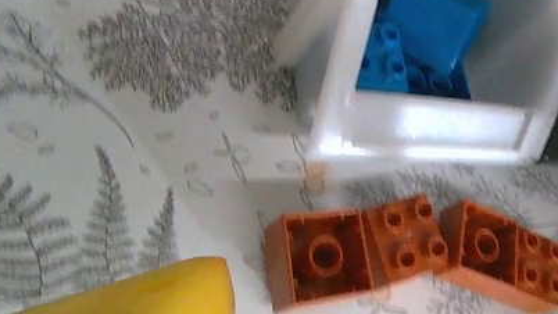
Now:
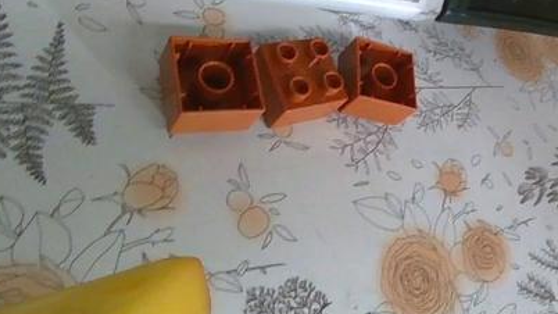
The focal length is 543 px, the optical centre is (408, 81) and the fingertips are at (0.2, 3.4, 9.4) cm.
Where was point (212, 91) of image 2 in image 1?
[322, 273]
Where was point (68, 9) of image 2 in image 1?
[177, 171]
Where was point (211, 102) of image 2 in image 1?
[321, 285]
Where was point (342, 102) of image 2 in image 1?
[443, 269]
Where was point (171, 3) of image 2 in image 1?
[273, 155]
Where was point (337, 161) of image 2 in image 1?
out of view
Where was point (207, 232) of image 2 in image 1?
out of view
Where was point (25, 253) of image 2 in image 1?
out of view
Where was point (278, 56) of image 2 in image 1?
[384, 223]
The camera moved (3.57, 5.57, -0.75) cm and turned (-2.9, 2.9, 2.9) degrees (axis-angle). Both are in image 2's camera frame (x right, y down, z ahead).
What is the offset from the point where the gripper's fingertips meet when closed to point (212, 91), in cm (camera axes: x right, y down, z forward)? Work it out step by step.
Same point in image 1: (322, 273)
Lens distortion: small
With the camera's turn undone = (322, 273) rotated by (2.9, -2.9, -2.9) degrees = (304, 249)
Parallax in y = 249 - 91 = 158 px
Pixels from centre = 249 - 81 = 168 px
Depth = (focal length · move down - pixels from centre · move ahead) / parallax = (543 · 5.57 - 168 · (-0.75)) / 158 = (3024.51 - (-126)) / 158 = 3150.51 / 158 = 19.9 cm
Right of the camera = (x - centre x) · depth / focal length = (212 - 408) · 19.9 / 543 = -7.2 cm
Down from the camera = (y - centre y) · depth / focal length = (91 - 81) · 19.9 / 543 = 0.4 cm
Offset = (right, down, depth) - fingertips = (-7.2, 0.4, 19.9) - (0.2, 3.4, 9.4) = (-7.4, -3.0, 10.5) cm
Between the fingers? no
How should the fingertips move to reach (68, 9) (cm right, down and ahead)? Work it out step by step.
Same point in image 1: (177, 171)
Lens distortion: small
With the camera's turn undone = (177, 171) rotated by (2.9, -2.9, -2.9) degrees = (150, 157)
Parallax in y = 157 - 9 = 148 px
Pixels from centre = 157 - 81 = 76 px
Depth = (focal length · move down - pixels from centre · move ahead) / parallax = (543 · 5.57 - 76 · (-0.75)) / 148 = (3024.51 - (-57)) / 148 = 3081.51 / 148 = 20.8 cm
Right of the camera ≈ -13.2 cm
Down from the camera ≈ -2.8 cm
Offset = (right, down, depth) - fingertips = (-13.2, -2.8, 20.8) - (0.2, 3.4, 9.4) = (-13.4, -6.2, 11.4) cm
Between the fingers? no
